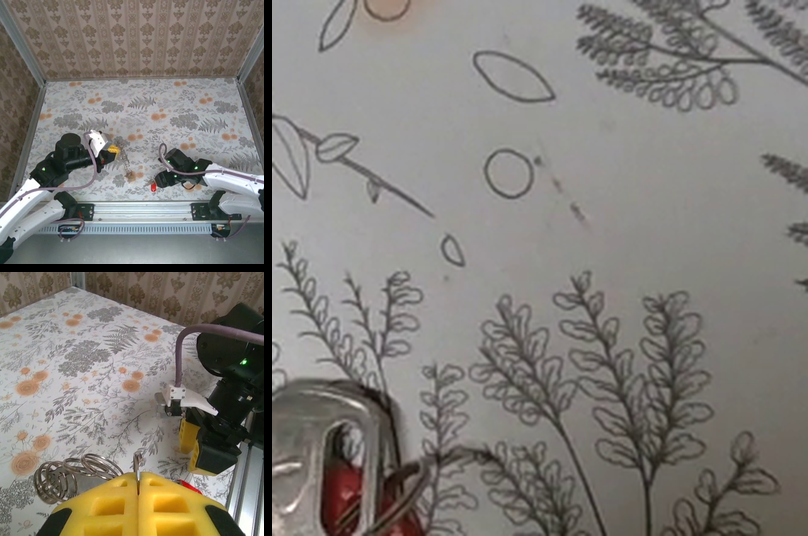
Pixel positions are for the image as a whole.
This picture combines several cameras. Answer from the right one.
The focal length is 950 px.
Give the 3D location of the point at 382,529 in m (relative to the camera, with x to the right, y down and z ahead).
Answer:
(-0.020, 0.033, 0.116)

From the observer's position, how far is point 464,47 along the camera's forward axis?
0.12m

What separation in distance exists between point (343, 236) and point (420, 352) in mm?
19

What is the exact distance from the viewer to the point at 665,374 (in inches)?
4.30

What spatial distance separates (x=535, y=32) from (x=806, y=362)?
1.93 inches

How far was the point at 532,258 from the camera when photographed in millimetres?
115

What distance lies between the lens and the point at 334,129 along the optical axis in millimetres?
124

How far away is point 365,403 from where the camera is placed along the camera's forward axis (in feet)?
0.39

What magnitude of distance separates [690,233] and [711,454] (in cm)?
2.5

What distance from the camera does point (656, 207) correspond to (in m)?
0.11

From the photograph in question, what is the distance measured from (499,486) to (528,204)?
0.04 meters

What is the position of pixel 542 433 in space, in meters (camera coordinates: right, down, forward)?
(0.000, 0.020, 0.114)

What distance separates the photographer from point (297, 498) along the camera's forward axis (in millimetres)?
120

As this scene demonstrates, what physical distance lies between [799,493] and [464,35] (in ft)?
0.22

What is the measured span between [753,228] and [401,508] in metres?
0.05

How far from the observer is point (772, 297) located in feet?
0.35

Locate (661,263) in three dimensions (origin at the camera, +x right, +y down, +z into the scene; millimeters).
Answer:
(14, 0, 110)

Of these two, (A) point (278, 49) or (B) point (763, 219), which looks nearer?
(B) point (763, 219)

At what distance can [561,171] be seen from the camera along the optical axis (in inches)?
4.47
